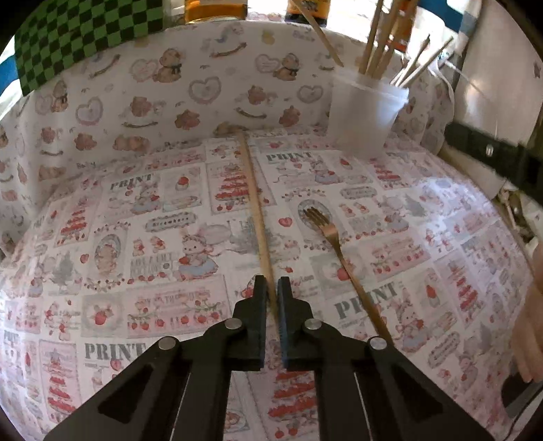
How far away does the gold fork at (335, 246) sit from the point where this was shot? Use millimeters. Answer: 152
I need to know: is the single loose chopstick at (255, 201) nearer the camera than the printed tablecloth at (139, 239) is? Write 1 for yes and 0 for no. Answer: 0
Is the translucent plastic cup at (366, 114) at less than 100 mm from the camera? Write 1 for yes and 0 for no. Answer: 0
Who's closer to the camera, the spot at (395, 289) or the spot at (444, 236)? Answer: spot at (395, 289)
How far does the camera sit from the spot at (145, 275)? Use millimeters. Answer: 127
Does the spot at (269, 305) lie farther from the camera than the spot at (427, 158)? Write 1 for yes and 0 for no. Answer: 0
